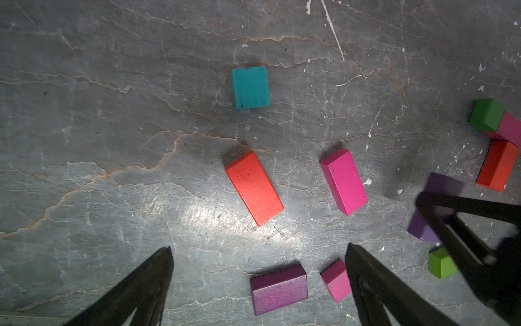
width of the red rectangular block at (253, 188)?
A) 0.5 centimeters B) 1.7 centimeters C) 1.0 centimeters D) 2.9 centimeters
D)
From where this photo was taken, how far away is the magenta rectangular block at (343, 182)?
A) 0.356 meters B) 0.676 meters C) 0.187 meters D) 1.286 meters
C)
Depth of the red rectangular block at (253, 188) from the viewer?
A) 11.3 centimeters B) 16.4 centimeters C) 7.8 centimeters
B)
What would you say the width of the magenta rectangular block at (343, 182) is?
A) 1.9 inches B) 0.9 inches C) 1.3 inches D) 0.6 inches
C)
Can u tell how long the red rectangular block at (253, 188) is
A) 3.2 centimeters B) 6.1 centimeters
B)
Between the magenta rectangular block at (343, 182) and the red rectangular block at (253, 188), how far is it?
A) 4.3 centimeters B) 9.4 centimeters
B)
